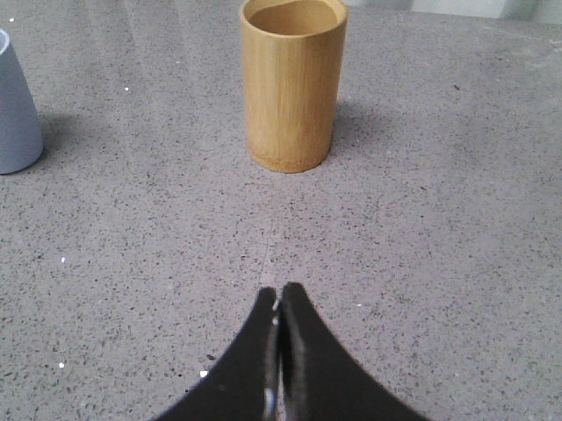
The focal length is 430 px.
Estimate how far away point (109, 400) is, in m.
0.26
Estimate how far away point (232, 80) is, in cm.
49.0
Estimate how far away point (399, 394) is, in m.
0.26
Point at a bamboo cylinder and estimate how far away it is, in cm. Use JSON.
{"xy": [292, 83], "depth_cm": 32.4}
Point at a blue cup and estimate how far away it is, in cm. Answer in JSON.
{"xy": [15, 106], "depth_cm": 34.7}
